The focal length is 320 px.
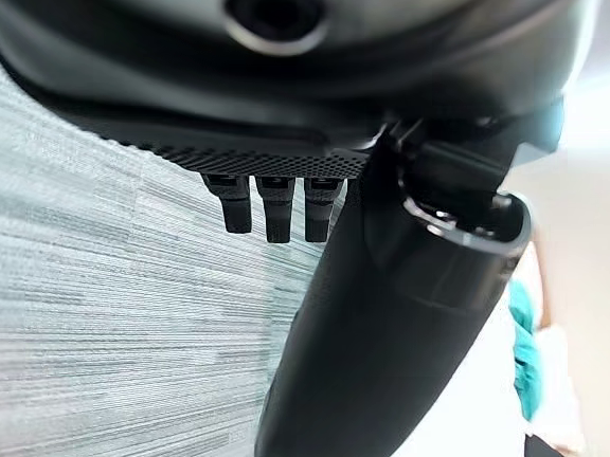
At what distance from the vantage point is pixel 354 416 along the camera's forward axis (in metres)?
0.069

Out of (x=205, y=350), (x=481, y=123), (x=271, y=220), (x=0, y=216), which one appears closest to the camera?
(x=481, y=123)

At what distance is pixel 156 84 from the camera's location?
0.164 feet

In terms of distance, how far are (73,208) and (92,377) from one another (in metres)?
0.305

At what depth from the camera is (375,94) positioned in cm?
5.1

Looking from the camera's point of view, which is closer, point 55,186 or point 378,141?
point 378,141

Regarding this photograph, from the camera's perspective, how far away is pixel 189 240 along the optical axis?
0.765 meters

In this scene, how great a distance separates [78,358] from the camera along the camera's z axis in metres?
0.565

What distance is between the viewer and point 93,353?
1.920 ft

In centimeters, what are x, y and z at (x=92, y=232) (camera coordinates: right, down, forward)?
(-39.4, 0.7, 60.6)

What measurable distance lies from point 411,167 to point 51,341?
26.69 inches

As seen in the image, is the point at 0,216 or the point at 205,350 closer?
the point at 0,216

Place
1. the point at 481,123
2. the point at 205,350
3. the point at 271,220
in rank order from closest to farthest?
the point at 481,123 < the point at 271,220 < the point at 205,350

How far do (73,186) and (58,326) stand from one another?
24.5 centimetres

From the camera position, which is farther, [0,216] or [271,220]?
[0,216]

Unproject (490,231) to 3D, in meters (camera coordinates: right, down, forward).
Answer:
(0.038, 0.001, 0.065)

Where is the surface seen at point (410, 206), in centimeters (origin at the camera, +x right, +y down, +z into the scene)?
(2.0, -0.4, 6.1)

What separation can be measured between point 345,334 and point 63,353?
26.23 inches

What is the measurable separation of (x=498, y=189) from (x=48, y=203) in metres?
0.685

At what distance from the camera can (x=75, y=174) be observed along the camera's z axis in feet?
1.955

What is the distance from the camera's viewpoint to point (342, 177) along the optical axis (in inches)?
3.82

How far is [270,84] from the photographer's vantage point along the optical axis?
5.0 centimetres

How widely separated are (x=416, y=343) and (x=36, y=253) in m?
0.663
